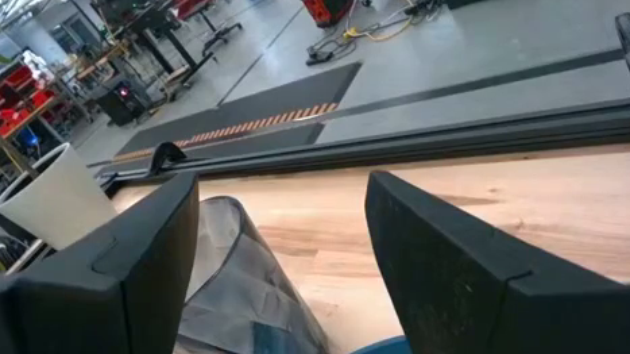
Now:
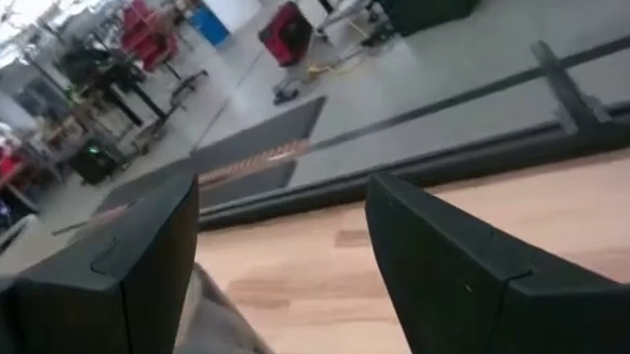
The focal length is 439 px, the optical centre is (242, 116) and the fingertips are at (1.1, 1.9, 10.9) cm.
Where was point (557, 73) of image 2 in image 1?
out of view
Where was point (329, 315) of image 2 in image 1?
[356, 268]
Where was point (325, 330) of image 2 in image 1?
[351, 281]
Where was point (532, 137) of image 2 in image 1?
[599, 114]
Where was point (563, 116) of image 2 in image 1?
out of view
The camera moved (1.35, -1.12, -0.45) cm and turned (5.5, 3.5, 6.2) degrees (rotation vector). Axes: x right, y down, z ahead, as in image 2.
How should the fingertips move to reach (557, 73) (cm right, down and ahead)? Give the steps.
In image 1: out of view, so can't triangulate
Estimated depth ~ 28.0 cm
Right of the camera ~ 20.4 cm
Down from the camera ~ -2.8 cm
Offset = (right, down, depth) - fingertips = (20.4, -2.8, 28.0) - (1.1, 1.9, 10.9) = (19.3, -4.7, 17.1) cm
Between the fingers? no
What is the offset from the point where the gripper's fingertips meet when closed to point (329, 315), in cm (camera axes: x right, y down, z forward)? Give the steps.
In image 1: (356, 268)
Lens distortion: small
Without the rotation = (356, 268) rotated by (-5.5, -3.5, -6.2) degrees = (350, 302)
Shift in x = 350 - 329 = 21 px
Pixels from centre = 350 - 242 = 108 px
Depth = (focal length * move right - pixels from centre * move ahead) / shift = (439 * 1.35 - 108 * (-0.45)) / 21 = (592.65 - (-48.6)) / 21 = 641.25 / 21 = 30.5 cm
Right of the camera = (x - centre x) * depth / focal length = (329 - 242) * 30.5 / 439 = 6.0 cm
Down from the camera = (y - centre y) * depth / focal length = (315 - 116) * 30.5 / 439 = 13.8 cm
Offset = (right, down, depth) - fingertips = (6.0, 13.8, 30.5) - (1.1, 1.9, 10.9) = (4.9, 11.9, 19.6) cm
Between the fingers? no
